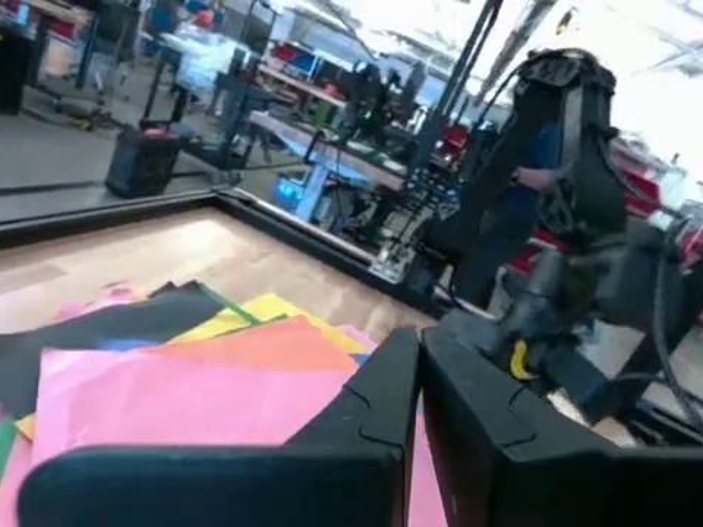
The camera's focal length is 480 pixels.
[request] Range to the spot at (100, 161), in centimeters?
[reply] Close to 345.2cm.
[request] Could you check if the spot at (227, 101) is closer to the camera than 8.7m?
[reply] Yes.
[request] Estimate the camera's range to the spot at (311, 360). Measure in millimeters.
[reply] Somewhere near 464mm.
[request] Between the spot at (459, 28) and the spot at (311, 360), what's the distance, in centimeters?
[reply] About 392.5cm apart.
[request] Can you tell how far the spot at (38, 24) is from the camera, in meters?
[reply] Somewhere near 3.641m.
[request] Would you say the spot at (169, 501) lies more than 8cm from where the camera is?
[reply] No.
